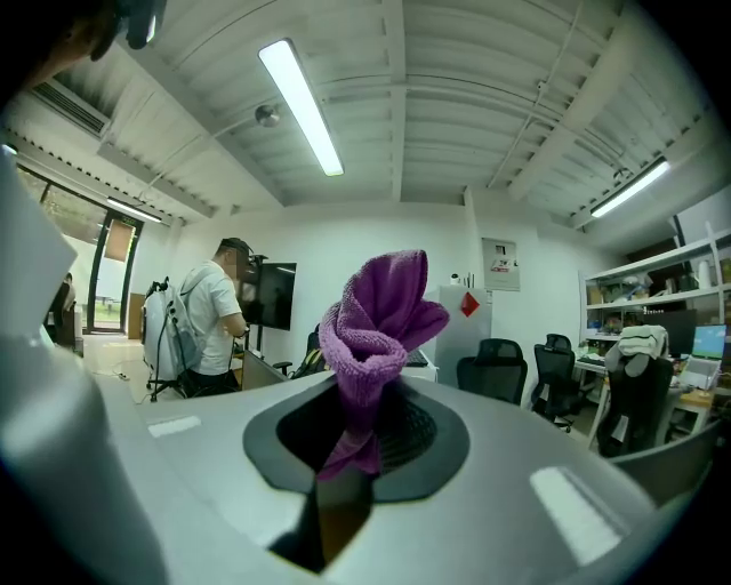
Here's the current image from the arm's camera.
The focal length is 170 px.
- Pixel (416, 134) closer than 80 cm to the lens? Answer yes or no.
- No
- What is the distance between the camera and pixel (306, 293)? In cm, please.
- 200.1 cm
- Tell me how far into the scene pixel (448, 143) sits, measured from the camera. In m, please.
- 1.261 m
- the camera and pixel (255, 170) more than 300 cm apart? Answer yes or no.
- No
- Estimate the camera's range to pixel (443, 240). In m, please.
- 1.875 m
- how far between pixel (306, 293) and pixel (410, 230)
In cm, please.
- 143.9 cm
